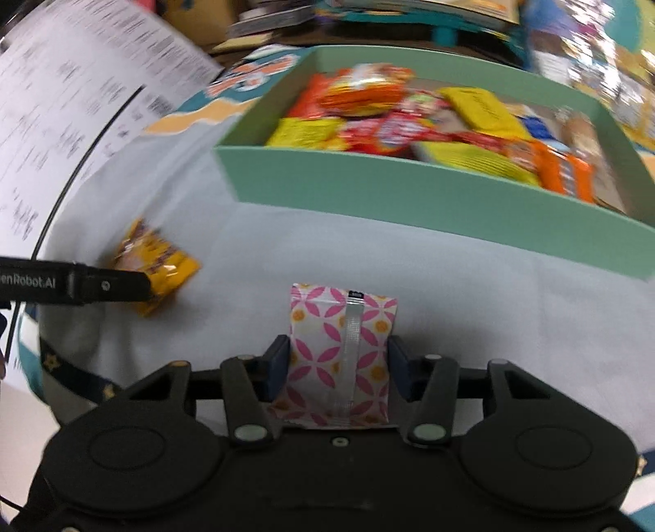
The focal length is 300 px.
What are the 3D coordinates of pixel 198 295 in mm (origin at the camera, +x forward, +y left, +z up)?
(203, 102, -18)

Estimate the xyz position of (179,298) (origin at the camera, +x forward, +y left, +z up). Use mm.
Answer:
(203, 118, -20)

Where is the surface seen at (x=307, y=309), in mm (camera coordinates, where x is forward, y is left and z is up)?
(152, 16, -19)

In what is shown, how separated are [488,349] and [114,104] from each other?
0.639 m

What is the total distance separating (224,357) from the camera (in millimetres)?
179

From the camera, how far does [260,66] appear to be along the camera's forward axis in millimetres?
445

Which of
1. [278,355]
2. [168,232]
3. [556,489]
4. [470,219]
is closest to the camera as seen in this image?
[556,489]

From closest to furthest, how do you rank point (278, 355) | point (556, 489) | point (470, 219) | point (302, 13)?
1. point (556, 489)
2. point (278, 355)
3. point (470, 219)
4. point (302, 13)

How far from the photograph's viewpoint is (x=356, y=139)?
22.0 cm

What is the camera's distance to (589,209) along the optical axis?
0.147 metres

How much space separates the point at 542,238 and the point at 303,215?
0.597 feet

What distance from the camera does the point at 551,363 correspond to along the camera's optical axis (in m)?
0.153

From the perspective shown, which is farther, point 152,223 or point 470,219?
point 152,223

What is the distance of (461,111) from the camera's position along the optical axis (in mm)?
265

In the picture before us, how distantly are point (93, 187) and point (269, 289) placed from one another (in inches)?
11.63

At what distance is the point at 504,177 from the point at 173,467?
0.760ft

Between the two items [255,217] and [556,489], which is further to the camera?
[255,217]

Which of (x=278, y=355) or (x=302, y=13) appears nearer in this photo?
(x=278, y=355)

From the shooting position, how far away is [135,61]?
0.399 meters

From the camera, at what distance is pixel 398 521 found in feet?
0.111

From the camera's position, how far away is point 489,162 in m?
0.182

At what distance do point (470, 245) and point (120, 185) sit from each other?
1.233ft

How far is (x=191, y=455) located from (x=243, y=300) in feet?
0.520
